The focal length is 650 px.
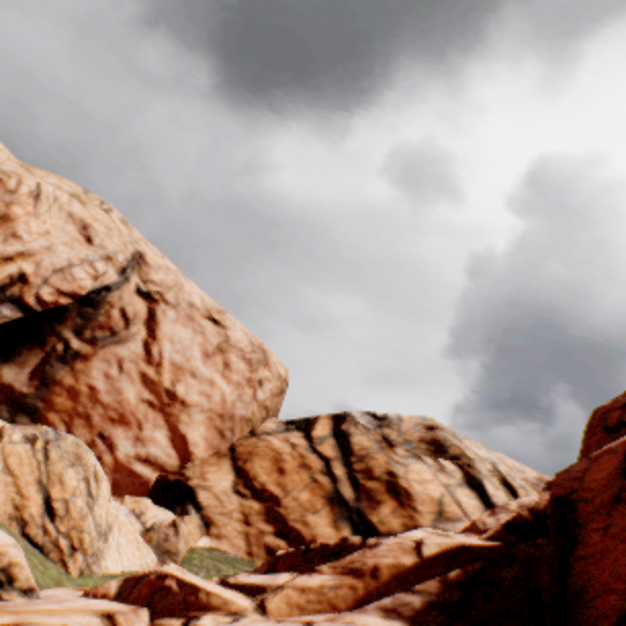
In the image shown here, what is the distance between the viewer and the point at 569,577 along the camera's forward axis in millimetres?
16062

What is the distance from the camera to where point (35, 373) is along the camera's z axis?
122 feet

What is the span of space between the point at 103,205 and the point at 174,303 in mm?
9523

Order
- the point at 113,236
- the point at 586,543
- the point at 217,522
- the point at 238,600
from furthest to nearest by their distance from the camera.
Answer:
1. the point at 113,236
2. the point at 217,522
3. the point at 238,600
4. the point at 586,543

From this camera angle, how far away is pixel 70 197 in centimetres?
4040

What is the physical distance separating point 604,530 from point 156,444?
29303mm

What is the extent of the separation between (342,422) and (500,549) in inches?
1002

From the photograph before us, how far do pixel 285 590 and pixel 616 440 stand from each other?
976 cm

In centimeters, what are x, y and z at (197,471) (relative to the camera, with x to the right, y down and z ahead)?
(-752, 1002, 4043)

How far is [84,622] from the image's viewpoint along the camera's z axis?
1559cm

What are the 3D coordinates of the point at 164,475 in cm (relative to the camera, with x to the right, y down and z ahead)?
(-946, 1018, 3969)

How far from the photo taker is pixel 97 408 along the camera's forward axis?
38.7 m

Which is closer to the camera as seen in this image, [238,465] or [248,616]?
[248,616]

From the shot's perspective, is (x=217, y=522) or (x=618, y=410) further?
(x=217, y=522)

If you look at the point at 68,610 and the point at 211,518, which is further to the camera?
the point at 211,518

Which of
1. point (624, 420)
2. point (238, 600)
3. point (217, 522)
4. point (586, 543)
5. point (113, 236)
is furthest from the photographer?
point (113, 236)

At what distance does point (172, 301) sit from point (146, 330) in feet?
10.0

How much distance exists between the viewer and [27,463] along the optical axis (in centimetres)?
2568

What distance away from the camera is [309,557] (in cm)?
2263

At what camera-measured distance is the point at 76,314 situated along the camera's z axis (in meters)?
39.4

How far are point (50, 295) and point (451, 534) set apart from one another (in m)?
25.9

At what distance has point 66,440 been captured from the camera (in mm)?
28961

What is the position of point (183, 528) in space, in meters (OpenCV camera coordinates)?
(-7.30, 11.83, 34.95)
